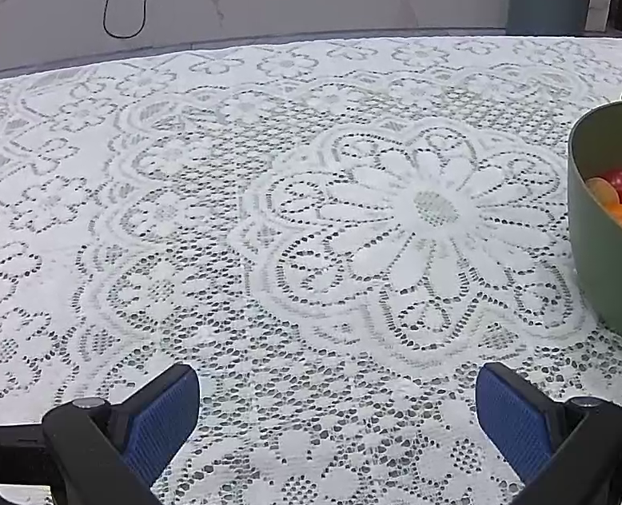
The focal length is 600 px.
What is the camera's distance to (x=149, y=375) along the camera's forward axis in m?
0.289

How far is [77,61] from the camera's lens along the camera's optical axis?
66.98 inches

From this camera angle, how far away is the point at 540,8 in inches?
61.64

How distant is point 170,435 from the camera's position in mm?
122

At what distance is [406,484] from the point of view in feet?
0.788

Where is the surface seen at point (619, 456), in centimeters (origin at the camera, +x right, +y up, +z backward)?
(4.9, -3.3, -8.3)

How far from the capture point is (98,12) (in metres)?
1.615

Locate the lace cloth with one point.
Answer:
(190,210)

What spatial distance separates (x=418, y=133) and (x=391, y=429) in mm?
272

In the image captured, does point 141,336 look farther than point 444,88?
No

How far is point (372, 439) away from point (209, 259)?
0.153 m

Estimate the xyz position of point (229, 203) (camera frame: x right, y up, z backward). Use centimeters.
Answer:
(-5.5, 3.3, -39.9)

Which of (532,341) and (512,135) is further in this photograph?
(512,135)

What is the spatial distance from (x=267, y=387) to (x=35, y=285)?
165 mm

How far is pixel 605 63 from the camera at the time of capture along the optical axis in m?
0.593

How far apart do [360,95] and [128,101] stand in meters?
0.215

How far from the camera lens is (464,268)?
342mm
